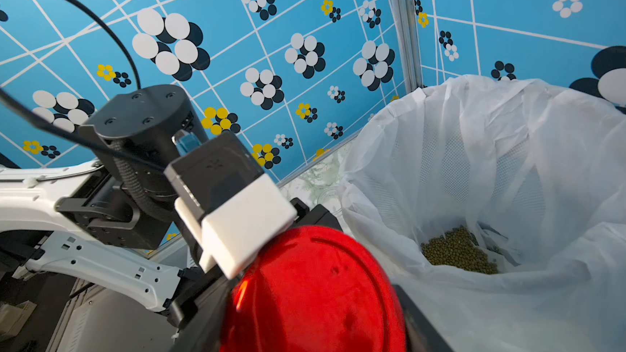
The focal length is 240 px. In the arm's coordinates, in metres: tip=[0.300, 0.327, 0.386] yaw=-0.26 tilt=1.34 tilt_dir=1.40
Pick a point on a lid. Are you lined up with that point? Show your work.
Lid: at (317, 310)
Spot straight below the gripper: (303, 299)
Error right in the picture ≈ 0.012 m
Error up in the picture ≈ -0.012 m
Picture right, in the arm's axes = (cos(yaw), sin(yaw)) = (cos(-0.26), sin(-0.26)) = (0.966, -0.257)
Picture up, in the arm's axes = (-sin(yaw), cos(yaw)) = (0.257, 0.966)
Move = error right * picture right + error up * picture up = 0.012 * (0.966, -0.257) + (-0.012) * (0.257, 0.966) = (0.009, -0.015) m
Goal = tip + move = (0.300, 0.327) + (0.009, -0.015) = (0.309, 0.312) m
Length of the move = sqrt(0.009^2 + (-0.015)^2) = 0.017 m
Lined up (within 0.02 m)? 0.017 < 0.02, so yes
